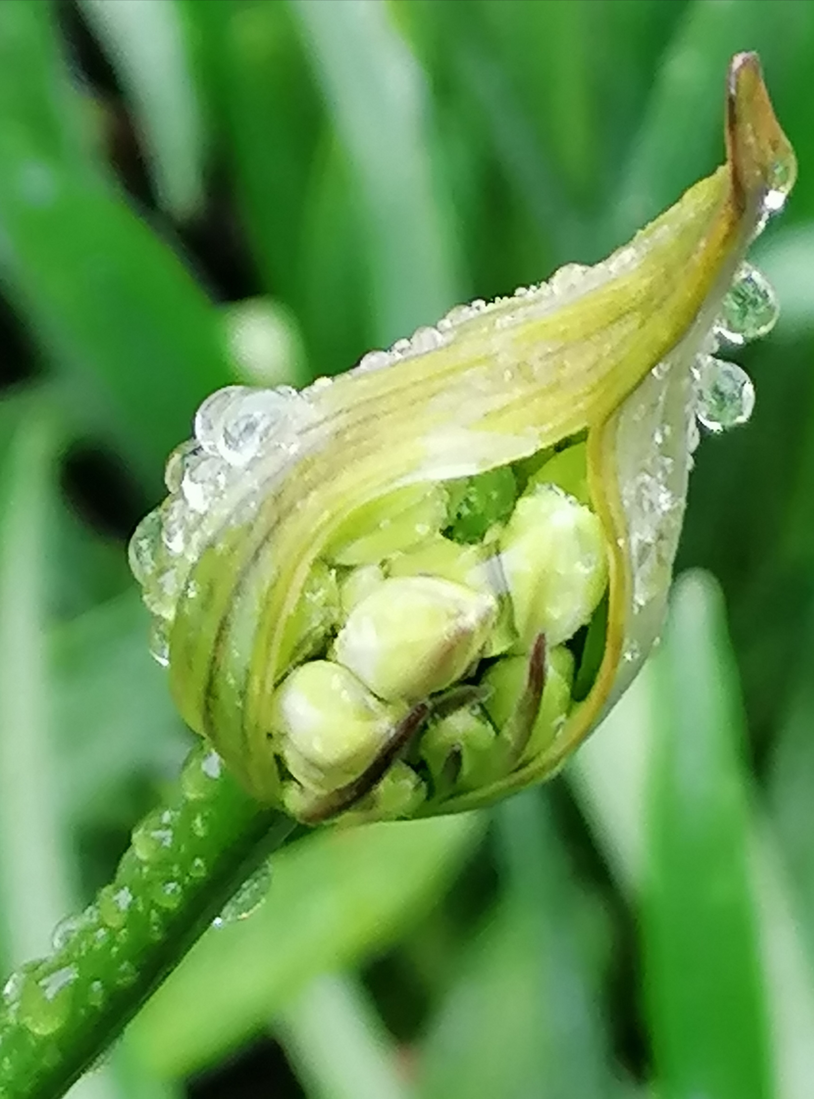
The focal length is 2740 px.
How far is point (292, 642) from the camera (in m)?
0.091
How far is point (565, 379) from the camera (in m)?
0.090
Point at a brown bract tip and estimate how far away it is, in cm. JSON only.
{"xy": [756, 139], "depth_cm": 8.6}
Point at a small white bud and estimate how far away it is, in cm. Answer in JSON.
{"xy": [415, 635], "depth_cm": 8.7}
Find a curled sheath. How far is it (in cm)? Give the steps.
Position in the image: (465, 433)
Endpoints: (207, 735), (794, 169)
Apparent size = sqrt((794 - 207)^2 + (735 - 169)^2) = 815 px
Real size ≈ 2.7 cm
Depth = focal length * real size / apparent size = 2740 * 2.7 / 815 = 9.1 cm
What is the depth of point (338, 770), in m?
0.090
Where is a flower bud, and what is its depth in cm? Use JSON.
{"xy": [554, 564], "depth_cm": 9.0}
